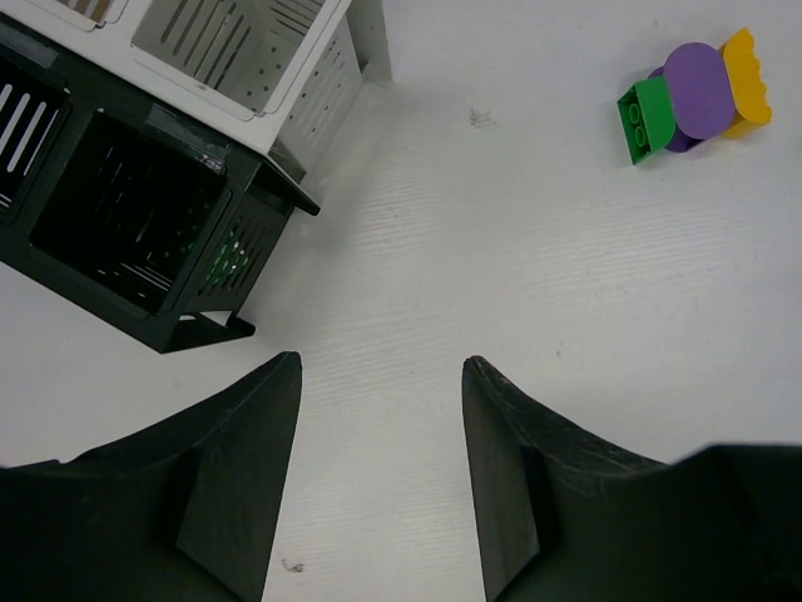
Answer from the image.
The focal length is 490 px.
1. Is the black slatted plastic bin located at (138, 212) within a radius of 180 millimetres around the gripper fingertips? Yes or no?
No.
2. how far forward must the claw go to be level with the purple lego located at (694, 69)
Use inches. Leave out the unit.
9.2
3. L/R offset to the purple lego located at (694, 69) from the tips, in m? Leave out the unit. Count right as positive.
+0.196
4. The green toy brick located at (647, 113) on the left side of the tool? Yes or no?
No.
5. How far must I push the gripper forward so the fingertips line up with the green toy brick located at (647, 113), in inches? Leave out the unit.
8.5
